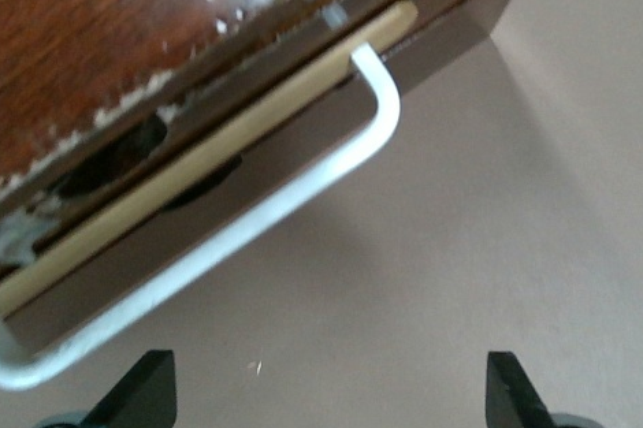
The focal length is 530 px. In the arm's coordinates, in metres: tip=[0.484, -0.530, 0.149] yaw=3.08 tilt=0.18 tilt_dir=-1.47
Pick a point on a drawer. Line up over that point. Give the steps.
Drawer: pixel (194, 170)
Spot straight below the gripper: (356, 305)
Gap right in the picture: about -0.044 m
Gap up in the picture: about 0.067 m
Picture right, in the arm's axes = (cos(yaw), sin(yaw)) = (cos(3.08), sin(3.08)) = (-0.998, 0.062)
Picture up, in the arm's axes = (-sin(yaw), cos(yaw)) = (-0.062, -0.998)
Move = gap right * picture right + gap up * picture up = -0.044 * (-0.998, 0.062) + 0.067 * (-0.062, -0.998) = (0.040, -0.070) m
New position = tip + move = (0.484, -0.530) + (0.040, -0.070) = (0.524, -0.600) m
Distance to move = sqrt(0.040^2 + (-0.070)^2) = 0.081 m
Lined up already (within 0.02 m)? 0.081 >= 0.02, so no
